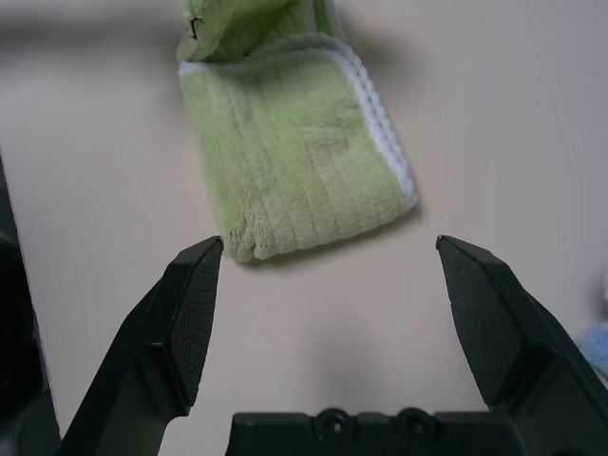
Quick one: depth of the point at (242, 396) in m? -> About 0.209 meters
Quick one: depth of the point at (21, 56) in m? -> About 0.325 meters
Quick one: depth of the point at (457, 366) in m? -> About 0.193 meters
